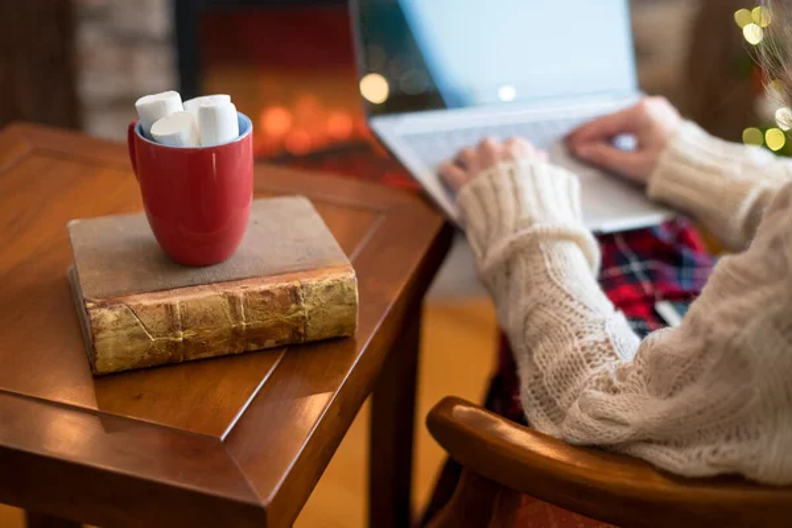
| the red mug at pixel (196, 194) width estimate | 0.087 m |
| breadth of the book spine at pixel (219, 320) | 0.052 m |
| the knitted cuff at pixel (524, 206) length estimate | 0.111 m |
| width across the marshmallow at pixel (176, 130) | 0.033 m |
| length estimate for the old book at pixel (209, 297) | 0.212 m |
